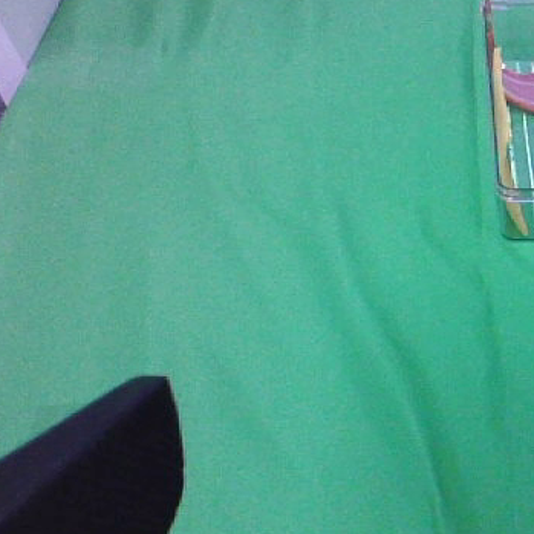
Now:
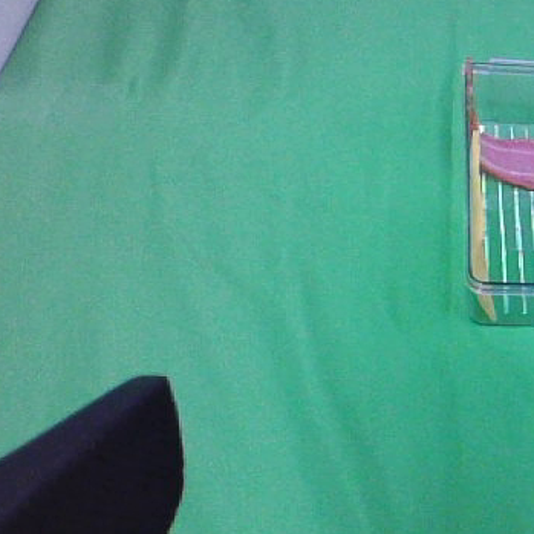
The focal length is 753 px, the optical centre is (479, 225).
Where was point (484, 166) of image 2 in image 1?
[508, 96]
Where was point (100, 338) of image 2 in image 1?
[148, 268]
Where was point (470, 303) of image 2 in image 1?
[501, 219]
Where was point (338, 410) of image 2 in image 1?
[379, 321]
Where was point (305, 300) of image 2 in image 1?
[341, 226]
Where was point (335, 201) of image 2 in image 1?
[365, 137]
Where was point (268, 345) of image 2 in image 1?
[308, 266]
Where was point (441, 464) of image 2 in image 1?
[482, 364]
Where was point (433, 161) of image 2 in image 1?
[457, 97]
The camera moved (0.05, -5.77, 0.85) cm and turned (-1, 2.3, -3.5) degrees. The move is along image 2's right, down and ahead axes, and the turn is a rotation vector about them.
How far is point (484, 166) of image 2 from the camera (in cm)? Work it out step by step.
In image 1: (508, 96)
Lens distortion: small
Without the rotation = (508, 96) rotated by (1, -2.3, 3.5) degrees = (486, 84)
Parallax in y = 84 − 166 = -82 px
Pixels from centre = 84 − 225 = -141 px
Depth = (focal length × move down − pixels from centre × move ahead) ÷ parallax = (753 × (-5.77) − (-141) × 0.85) ÷ (-82) = (-4344.81 − (-119.85)) ÷ (-82) = -4224.96 ÷ (-82) = 51.5 cm
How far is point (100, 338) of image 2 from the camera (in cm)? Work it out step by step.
In image 1: (148, 268)
Lens distortion: small
Without the rotation = (148, 268) rotated by (1, -2.3, 3.5) degrees = (110, 234)
Parallax in y = 234 − 338 = -104 px
Pixels from centre = 234 − 225 = 9 px
Depth = (focal length × move down − pixels from centre × move ahead) ÷ parallax = (753 × (-5.77) − 9 × 0.85) ÷ (-104) = (-4344.81 − 7.65) ÷ (-104) = -4352.46 ÷ (-104) = 41.9 cm
